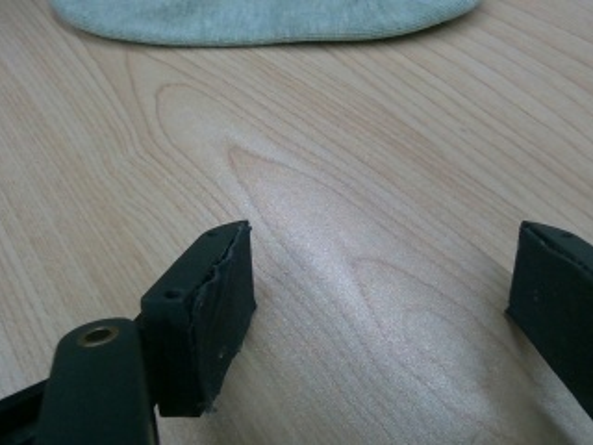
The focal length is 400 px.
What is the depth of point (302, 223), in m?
0.117
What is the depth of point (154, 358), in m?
0.063
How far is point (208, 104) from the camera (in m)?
0.143
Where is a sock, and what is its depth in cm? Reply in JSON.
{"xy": [158, 23], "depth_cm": 16.0}
